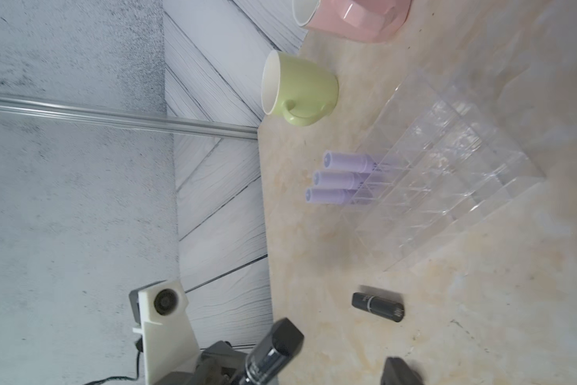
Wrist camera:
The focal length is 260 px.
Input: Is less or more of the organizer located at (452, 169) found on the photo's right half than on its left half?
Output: more
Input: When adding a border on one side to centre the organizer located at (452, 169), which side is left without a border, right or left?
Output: left
